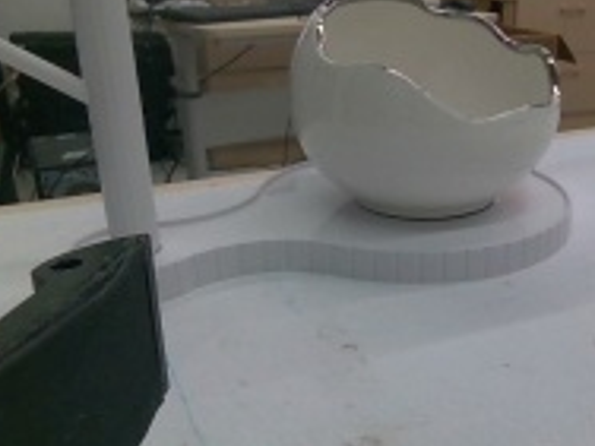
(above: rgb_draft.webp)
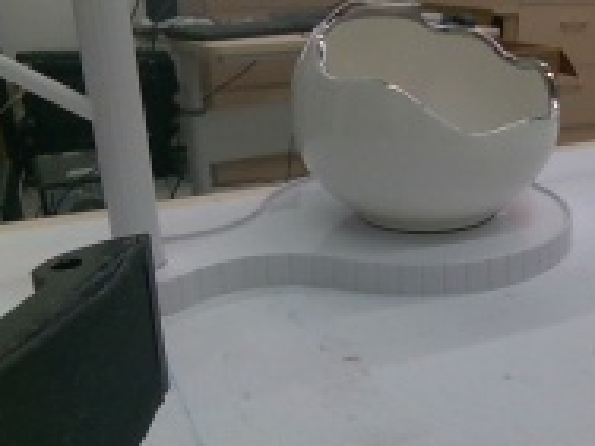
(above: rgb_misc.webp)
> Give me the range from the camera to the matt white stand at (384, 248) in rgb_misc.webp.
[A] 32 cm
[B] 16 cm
A
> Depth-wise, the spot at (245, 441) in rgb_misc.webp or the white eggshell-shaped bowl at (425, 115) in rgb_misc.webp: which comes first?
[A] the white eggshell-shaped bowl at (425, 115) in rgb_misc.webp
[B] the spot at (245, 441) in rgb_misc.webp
B
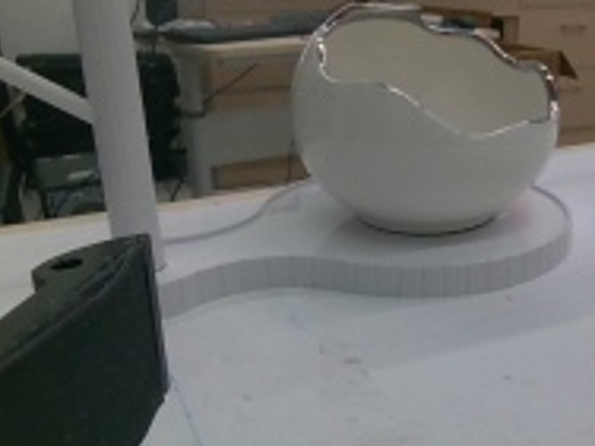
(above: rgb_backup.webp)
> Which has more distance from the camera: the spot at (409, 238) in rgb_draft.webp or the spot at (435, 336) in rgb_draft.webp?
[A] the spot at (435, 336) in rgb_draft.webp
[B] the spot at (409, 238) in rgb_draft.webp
B
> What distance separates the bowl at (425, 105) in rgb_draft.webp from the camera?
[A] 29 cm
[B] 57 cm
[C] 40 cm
A
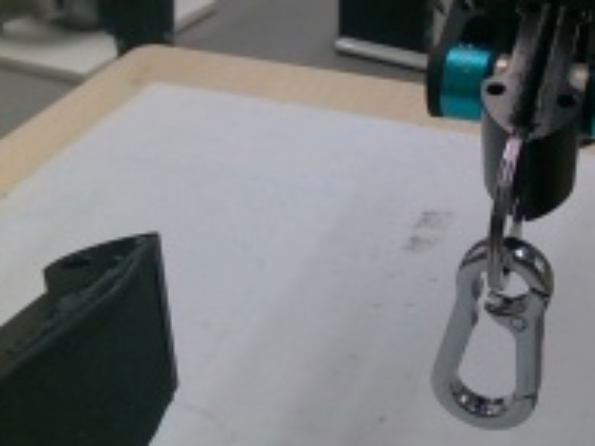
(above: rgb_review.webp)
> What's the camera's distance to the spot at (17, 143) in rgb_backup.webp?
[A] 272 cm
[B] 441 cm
A
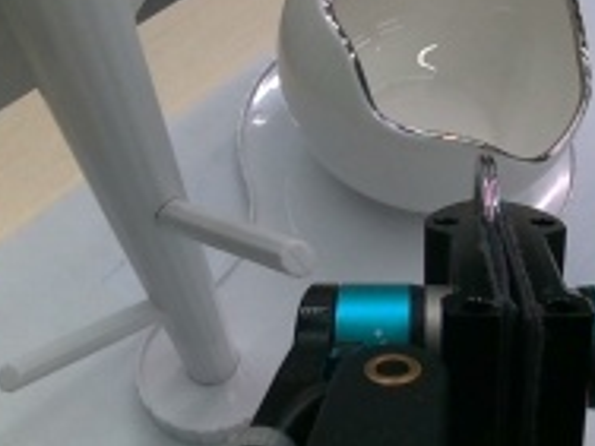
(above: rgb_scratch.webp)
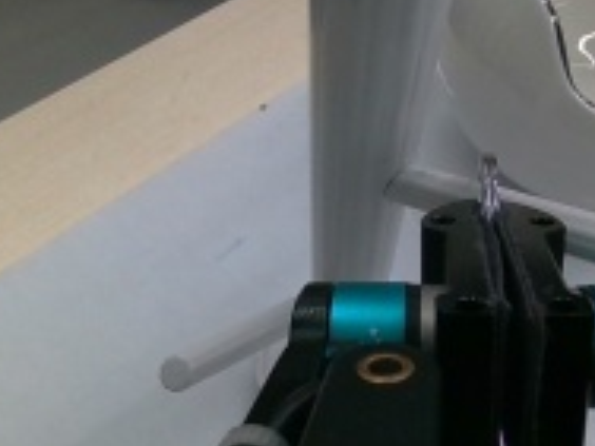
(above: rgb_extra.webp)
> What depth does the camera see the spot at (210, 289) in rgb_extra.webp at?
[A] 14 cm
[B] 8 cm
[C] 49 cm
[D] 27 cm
D
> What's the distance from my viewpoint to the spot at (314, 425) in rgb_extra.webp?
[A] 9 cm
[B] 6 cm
B
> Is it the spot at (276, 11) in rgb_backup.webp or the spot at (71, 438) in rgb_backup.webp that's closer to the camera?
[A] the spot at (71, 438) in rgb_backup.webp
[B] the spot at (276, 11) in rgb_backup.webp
A
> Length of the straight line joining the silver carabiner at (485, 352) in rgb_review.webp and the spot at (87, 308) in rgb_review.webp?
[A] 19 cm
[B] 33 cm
B
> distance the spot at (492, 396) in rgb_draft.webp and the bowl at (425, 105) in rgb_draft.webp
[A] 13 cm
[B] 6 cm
A
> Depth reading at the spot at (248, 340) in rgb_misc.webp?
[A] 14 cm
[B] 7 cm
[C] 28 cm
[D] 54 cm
C
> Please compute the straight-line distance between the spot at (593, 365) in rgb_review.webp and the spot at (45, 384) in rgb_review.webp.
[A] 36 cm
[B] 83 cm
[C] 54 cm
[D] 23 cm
A
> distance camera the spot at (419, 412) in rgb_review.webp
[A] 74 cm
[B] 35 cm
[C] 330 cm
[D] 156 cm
B
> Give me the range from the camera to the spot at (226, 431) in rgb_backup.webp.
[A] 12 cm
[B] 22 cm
B
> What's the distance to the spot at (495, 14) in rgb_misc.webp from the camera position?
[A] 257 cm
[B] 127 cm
A
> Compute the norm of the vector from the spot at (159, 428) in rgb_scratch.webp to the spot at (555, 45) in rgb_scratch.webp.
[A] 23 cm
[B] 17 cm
A
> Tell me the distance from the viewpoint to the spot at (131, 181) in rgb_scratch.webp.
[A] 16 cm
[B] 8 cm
A
